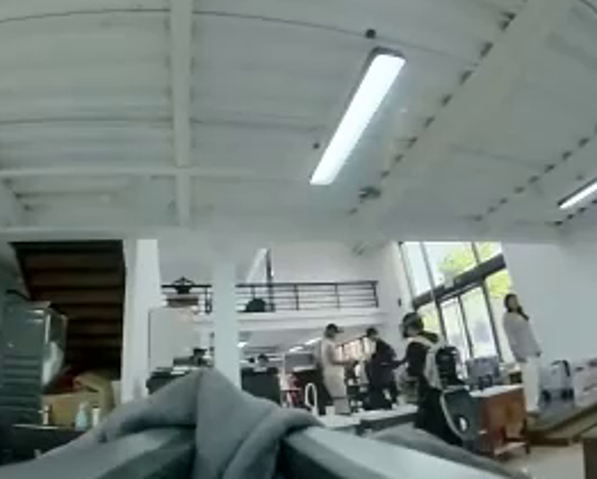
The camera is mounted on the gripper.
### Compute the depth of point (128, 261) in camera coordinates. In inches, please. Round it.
About 136 in

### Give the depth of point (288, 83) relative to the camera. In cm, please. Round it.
About 226 cm

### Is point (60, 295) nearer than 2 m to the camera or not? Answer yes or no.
No

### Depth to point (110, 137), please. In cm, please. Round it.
About 238 cm

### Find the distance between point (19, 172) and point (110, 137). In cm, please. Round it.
About 77 cm

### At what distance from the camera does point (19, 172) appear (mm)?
About 2105 mm

